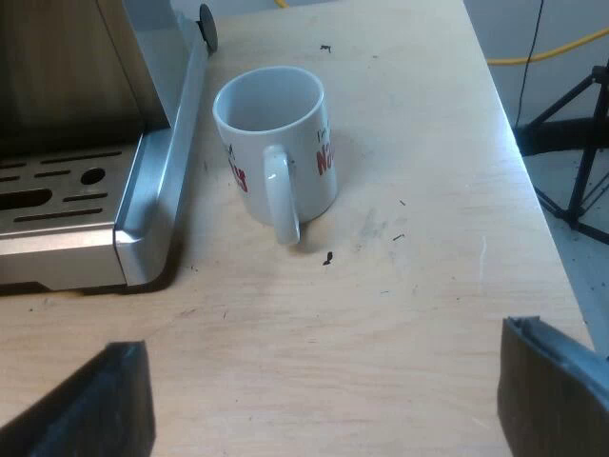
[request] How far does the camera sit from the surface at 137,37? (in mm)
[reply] It's roughly 435 mm from the lens.
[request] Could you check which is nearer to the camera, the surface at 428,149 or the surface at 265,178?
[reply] The surface at 265,178 is nearer.
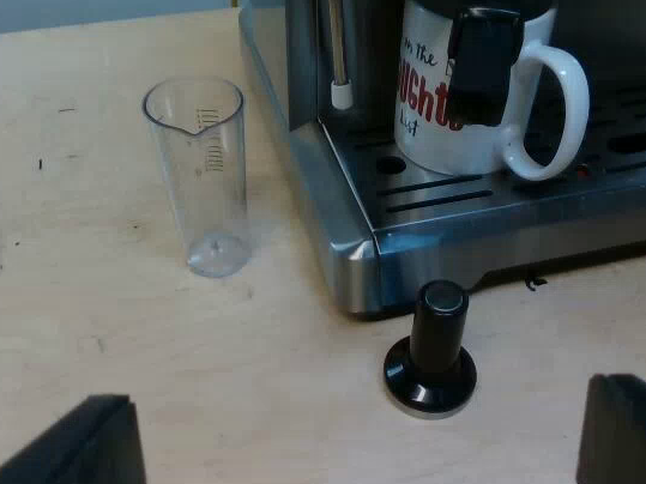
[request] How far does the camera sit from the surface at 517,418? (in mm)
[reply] It's roughly 373 mm from the lens.
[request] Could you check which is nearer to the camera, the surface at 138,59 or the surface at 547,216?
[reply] The surface at 547,216 is nearer.
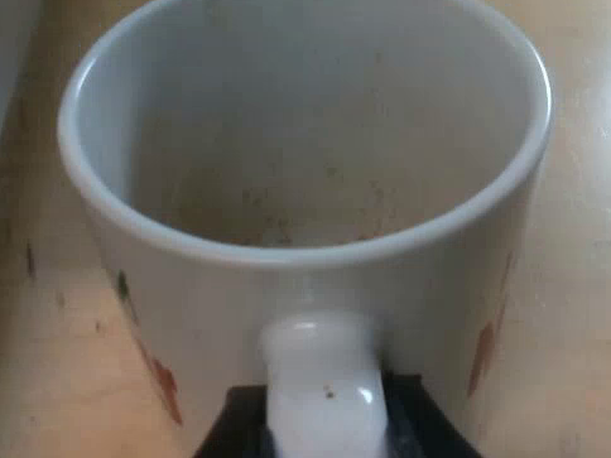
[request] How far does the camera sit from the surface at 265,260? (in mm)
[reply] It's roughly 108 mm from the lens.
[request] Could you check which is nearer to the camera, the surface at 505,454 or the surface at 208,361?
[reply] The surface at 208,361 is nearer.
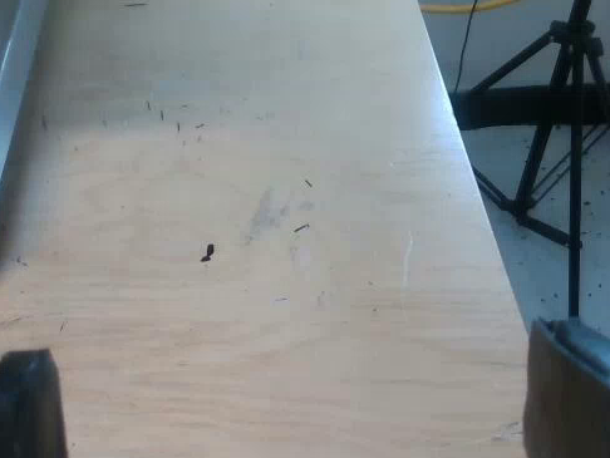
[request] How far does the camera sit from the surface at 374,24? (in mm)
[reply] It's roughly 577 mm from the lens.
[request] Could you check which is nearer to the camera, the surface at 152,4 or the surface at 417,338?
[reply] The surface at 417,338 is nearer.
